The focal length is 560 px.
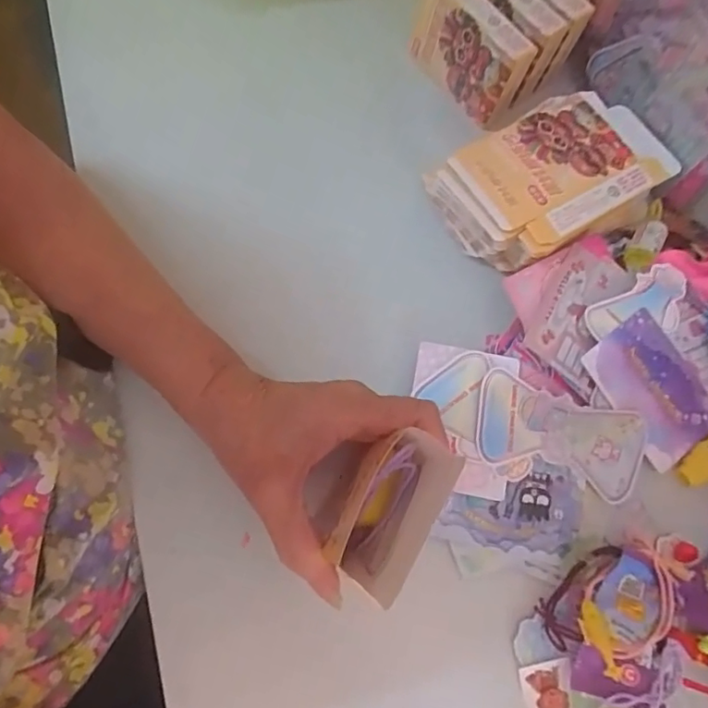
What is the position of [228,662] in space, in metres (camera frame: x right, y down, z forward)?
(-0.068, 0.166, 0.299)

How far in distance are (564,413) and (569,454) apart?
0.95 inches

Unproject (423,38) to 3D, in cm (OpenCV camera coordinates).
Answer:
(5.0, -23.0, 40.9)

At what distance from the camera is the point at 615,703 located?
0.985 ft

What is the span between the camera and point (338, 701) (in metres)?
0.29

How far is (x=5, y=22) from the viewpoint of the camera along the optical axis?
1.477 ft

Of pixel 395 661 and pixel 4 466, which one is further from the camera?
pixel 395 661

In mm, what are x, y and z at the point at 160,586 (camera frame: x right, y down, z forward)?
(-109, 130, 310)

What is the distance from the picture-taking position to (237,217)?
552mm

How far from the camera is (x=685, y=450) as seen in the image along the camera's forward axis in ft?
1.16

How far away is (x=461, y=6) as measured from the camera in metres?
0.36

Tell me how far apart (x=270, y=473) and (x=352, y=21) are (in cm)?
35.4

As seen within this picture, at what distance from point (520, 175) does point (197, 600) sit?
1.035 ft

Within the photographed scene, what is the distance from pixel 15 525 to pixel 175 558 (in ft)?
0.31

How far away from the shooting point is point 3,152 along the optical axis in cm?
28.1

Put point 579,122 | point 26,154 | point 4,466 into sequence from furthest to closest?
point 579,122 → point 26,154 → point 4,466

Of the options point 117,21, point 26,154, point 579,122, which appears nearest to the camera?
point 26,154

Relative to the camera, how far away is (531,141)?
0.36 m

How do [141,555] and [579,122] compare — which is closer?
[141,555]

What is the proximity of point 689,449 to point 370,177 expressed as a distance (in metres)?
0.29

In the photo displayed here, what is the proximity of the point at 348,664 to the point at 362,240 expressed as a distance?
0.31 m

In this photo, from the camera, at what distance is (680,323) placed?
1.223 feet
